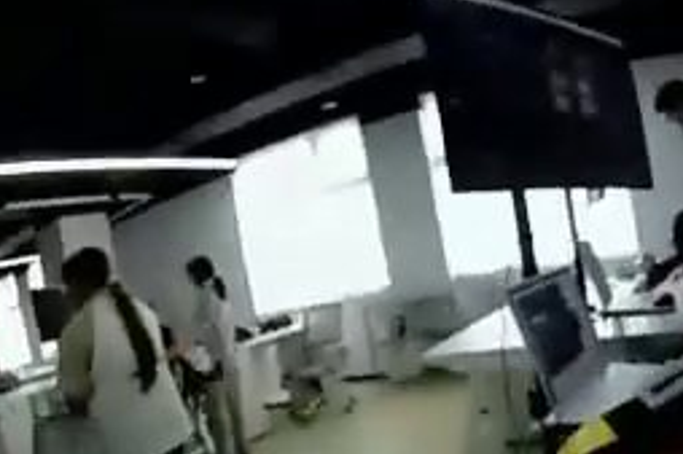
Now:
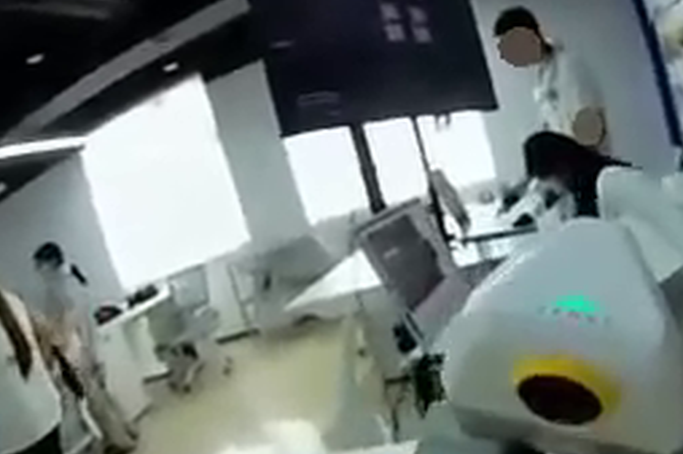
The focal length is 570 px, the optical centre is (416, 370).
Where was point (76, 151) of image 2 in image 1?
[227, 174]
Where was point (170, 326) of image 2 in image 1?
[299, 357]
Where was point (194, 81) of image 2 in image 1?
[351, 123]
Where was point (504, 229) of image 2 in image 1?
[643, 307]
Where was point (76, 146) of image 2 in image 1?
[227, 168]
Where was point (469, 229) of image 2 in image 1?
[609, 303]
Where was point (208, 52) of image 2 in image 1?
[368, 96]
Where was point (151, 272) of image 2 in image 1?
[287, 302]
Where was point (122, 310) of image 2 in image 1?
[254, 334]
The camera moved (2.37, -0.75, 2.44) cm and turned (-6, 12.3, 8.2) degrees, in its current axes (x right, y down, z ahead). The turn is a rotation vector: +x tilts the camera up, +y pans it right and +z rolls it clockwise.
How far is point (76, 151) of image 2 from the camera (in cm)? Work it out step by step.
Match in image 1: (227, 174)
Lens distortion: too large to triangulate
Depth ≈ 487.5 cm
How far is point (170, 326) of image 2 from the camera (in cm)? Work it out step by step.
Match in image 1: (299, 357)
Lens distortion: too large to triangulate
Depth ≈ 454.8 cm
